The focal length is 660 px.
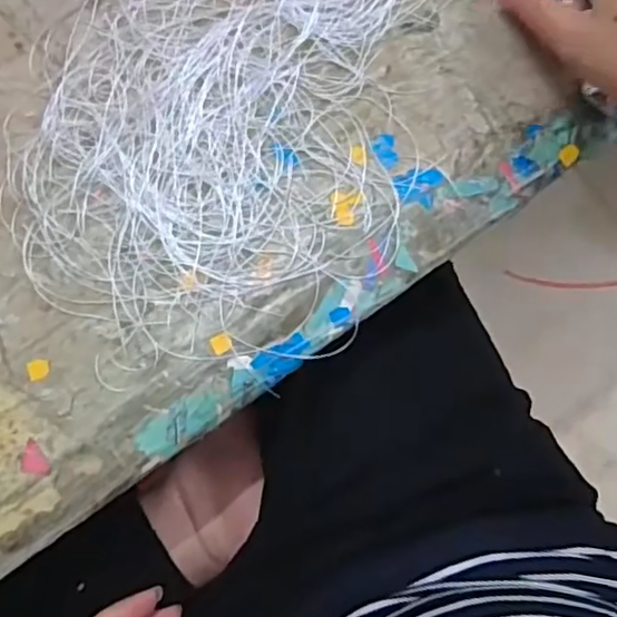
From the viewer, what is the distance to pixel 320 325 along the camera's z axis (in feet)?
1.203

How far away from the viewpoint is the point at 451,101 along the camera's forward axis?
0.378 metres

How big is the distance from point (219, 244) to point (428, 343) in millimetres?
169

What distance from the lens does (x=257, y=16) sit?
0.372 metres

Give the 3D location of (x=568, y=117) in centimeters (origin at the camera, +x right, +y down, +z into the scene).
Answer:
(14.9, -11.2, 37.9)

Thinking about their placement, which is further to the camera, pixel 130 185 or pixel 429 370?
pixel 429 370

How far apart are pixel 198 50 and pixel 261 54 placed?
0.122ft

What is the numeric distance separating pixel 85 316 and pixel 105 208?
0.201 feet

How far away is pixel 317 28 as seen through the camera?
0.374m

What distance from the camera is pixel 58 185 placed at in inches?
14.25

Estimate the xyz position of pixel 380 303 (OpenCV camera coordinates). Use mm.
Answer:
(39, -5, 373)

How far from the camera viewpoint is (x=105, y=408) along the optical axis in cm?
35.5

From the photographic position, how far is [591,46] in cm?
33.9

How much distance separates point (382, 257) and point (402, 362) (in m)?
0.104

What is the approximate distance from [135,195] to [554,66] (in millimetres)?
253

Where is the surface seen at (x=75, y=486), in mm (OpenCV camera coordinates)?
(-124, 91, 355)

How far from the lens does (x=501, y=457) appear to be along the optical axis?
0.418m

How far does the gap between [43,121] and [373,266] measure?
0.208 metres

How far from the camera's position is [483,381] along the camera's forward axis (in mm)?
452

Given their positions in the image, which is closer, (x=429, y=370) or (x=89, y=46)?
(x=89, y=46)
